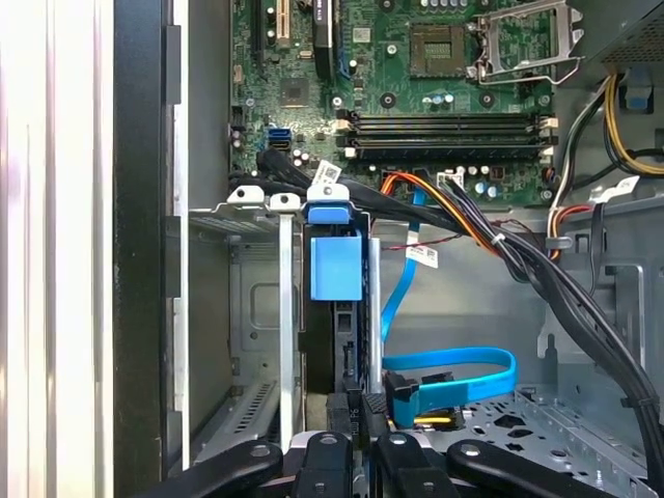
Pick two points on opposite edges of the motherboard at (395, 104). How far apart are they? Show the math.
True span ≈ 24.2 cm
Edge pixels: (232, 104), (551, 104)
Span in pixels = 551 - 232 = 319 px
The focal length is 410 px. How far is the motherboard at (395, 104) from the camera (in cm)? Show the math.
Depth = focal length * true span / span in pixels = 410 * 24.2 / 319 = 31.1 cm
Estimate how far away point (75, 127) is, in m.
0.336
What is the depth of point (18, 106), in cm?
33.7
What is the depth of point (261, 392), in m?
0.287
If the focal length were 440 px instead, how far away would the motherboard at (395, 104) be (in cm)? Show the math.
Depth = focal length * true span / span in pixels = 440 * 24.2 / 319 = 33.4 cm
